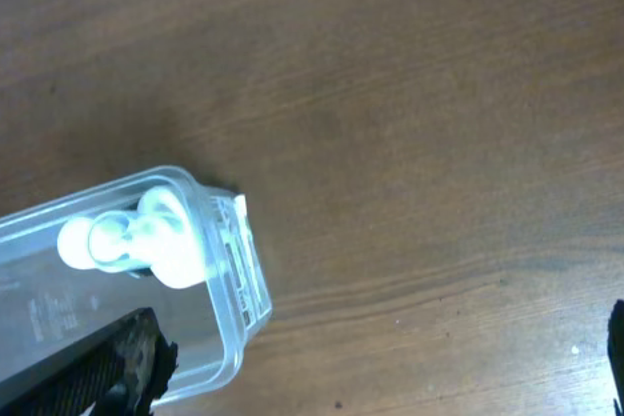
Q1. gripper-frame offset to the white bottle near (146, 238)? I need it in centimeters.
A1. Go 12.8 cm left, 6.4 cm down and 13.6 cm forward.

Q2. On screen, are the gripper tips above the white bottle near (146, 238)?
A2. No.

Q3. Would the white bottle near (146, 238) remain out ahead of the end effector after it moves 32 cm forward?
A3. no

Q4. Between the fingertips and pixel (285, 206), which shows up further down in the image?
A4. In the image, the fingertips appear further down.

